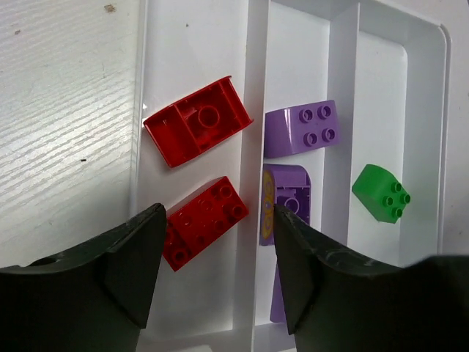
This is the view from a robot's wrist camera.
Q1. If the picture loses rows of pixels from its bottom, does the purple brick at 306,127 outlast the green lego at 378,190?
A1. yes

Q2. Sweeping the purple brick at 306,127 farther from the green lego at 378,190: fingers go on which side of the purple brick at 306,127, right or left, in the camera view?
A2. right

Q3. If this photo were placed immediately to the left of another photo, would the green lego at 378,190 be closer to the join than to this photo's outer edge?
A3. yes

